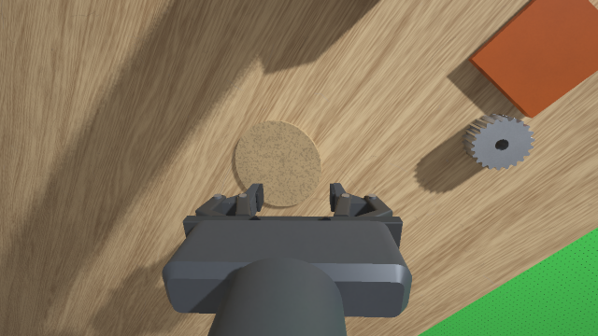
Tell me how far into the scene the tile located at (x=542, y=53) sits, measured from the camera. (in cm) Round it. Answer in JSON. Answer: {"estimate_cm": 17}
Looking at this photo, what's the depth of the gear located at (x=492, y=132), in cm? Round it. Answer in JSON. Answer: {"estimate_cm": 18}
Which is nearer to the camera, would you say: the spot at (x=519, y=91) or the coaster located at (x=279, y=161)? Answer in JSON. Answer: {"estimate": "spot at (x=519, y=91)"}
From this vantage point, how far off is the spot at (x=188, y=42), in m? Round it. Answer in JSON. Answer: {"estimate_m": 0.23}
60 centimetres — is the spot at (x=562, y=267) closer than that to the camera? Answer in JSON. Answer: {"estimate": false}
